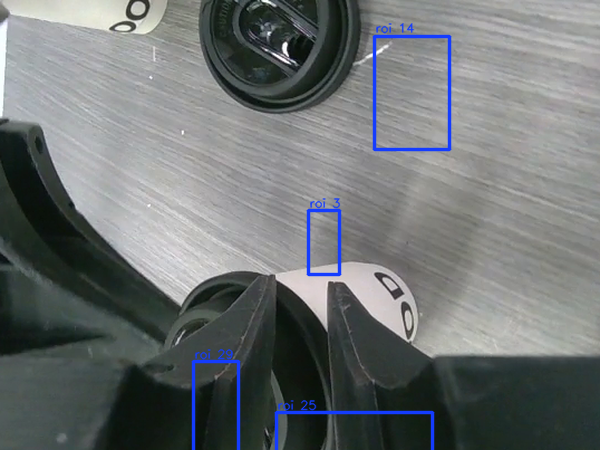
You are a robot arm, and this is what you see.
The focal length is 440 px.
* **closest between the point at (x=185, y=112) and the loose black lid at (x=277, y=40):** loose black lid at (x=277, y=40)
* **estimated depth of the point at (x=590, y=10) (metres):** 0.187
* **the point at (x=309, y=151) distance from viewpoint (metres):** 0.275
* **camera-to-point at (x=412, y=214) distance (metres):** 0.241
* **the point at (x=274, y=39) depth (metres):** 0.234
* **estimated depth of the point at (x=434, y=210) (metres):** 0.234
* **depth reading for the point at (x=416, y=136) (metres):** 0.235
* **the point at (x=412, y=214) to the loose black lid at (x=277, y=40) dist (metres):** 0.118
